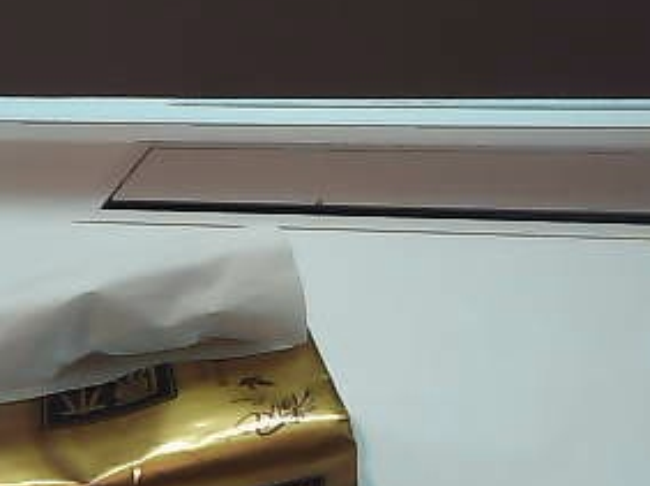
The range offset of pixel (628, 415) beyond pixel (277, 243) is 6.2 cm.
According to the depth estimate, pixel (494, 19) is 61.9 cm from the camera.
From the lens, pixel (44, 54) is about 67.2 cm away.
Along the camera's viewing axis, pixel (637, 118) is 66.6 cm out.
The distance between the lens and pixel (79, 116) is 71.6 cm.
